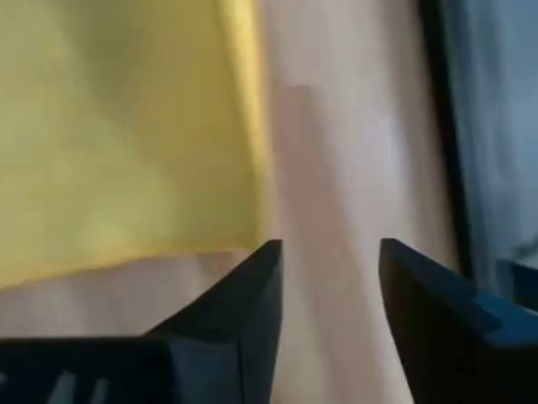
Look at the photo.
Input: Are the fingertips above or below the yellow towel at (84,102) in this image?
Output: below
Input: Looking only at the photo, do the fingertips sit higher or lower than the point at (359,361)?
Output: higher
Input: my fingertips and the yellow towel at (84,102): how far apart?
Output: 3.9 in
